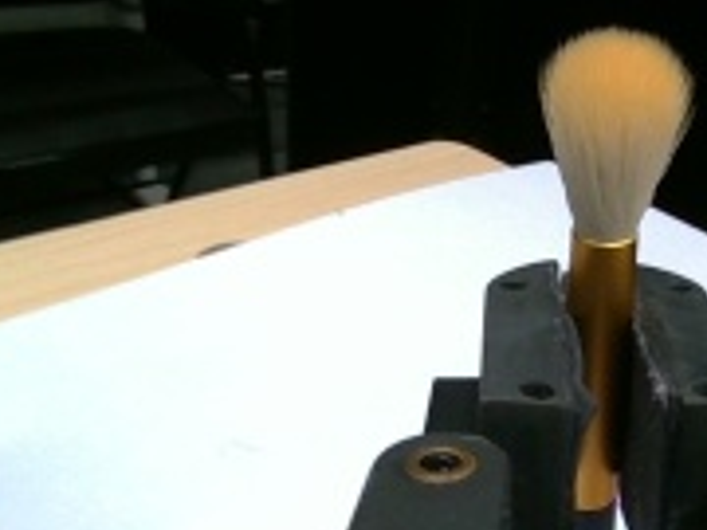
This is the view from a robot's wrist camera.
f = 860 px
point [269, 37] z-depth ... 4.6 feet
point [25, 394] z-depth ... 1.2 feet
point [261, 5] z-depth ... 4.1 feet
point [88, 213] z-depth ... 5.6 feet
point [469, 288] z-depth ... 1.5 feet
point [245, 300] z-depth ... 1.4 feet
